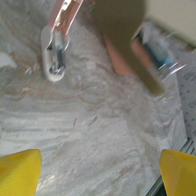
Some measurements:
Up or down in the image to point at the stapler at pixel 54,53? The gripper, to aim squarely at the stapler at pixel 54,53, must move in the image up.
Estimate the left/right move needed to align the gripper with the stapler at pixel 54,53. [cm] With respect to the gripper tips, the lateral displacement of the stapler at pixel 54,53 is 5.7 centimeters to the left.
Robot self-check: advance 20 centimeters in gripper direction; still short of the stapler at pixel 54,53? No
